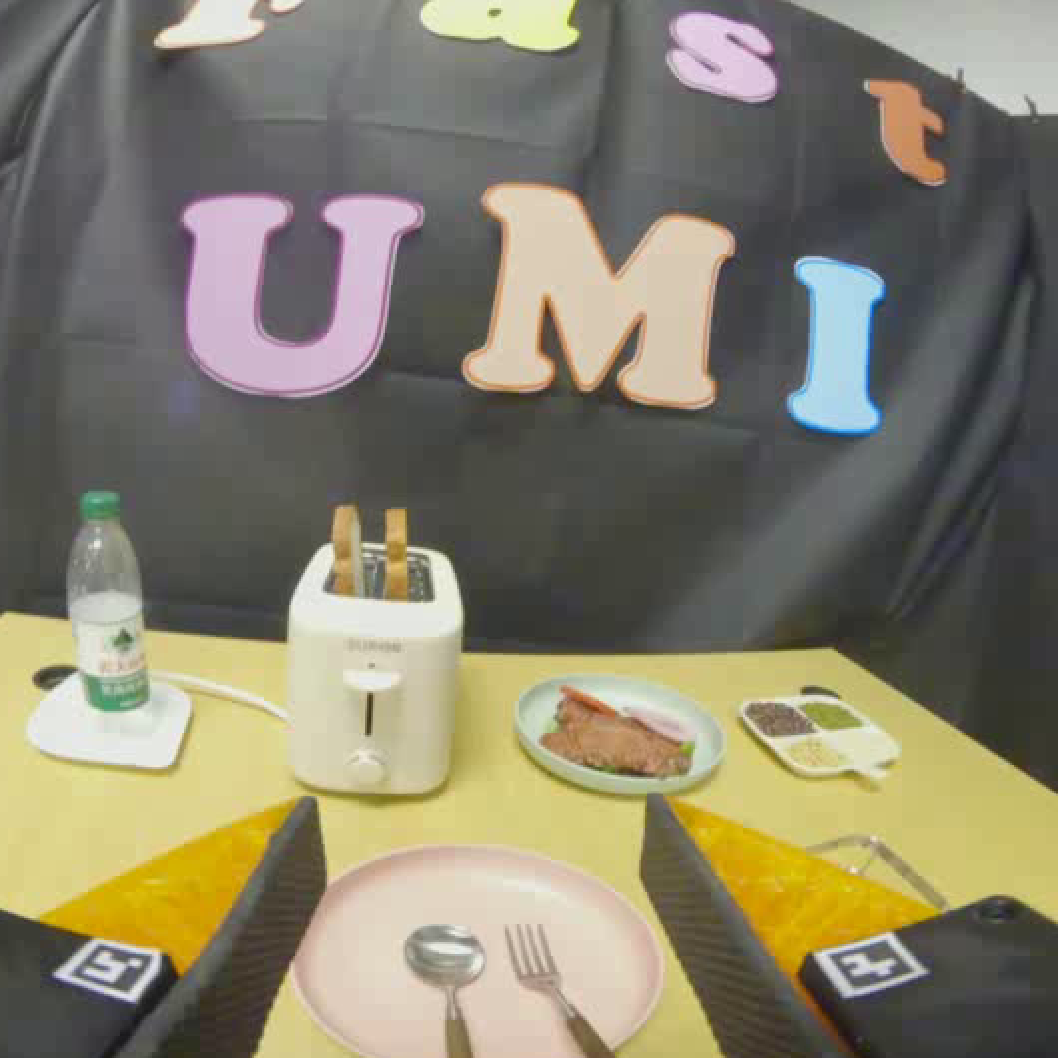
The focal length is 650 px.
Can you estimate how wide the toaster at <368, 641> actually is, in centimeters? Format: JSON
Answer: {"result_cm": 11.5}
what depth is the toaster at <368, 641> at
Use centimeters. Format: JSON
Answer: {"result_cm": 41.3}
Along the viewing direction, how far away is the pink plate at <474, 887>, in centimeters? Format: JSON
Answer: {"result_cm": 35.9}
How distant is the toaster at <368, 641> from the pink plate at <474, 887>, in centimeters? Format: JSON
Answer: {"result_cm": 19.4}
